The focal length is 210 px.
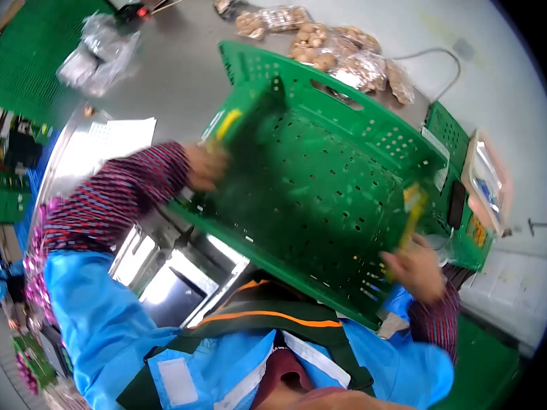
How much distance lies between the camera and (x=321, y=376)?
151 mm

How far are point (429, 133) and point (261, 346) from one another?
31.12 inches

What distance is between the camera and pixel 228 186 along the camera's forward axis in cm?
56.3

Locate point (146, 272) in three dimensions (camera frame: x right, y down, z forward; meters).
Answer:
(-0.322, 0.174, 0.449)

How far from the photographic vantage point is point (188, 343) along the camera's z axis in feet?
0.609

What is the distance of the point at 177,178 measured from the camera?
321 millimetres

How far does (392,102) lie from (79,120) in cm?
142.3

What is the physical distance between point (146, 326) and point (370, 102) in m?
0.546

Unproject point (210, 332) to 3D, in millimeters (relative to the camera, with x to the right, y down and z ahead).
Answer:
(-72, 156, 215)

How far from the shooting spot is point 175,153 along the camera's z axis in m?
0.306

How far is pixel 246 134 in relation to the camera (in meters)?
0.583

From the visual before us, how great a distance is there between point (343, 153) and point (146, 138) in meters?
0.641

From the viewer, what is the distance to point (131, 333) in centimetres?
14.8

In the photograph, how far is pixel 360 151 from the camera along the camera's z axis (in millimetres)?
582

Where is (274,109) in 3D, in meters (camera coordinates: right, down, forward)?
(0.009, -0.285, 0.583)

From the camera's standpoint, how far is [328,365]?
6.30 inches
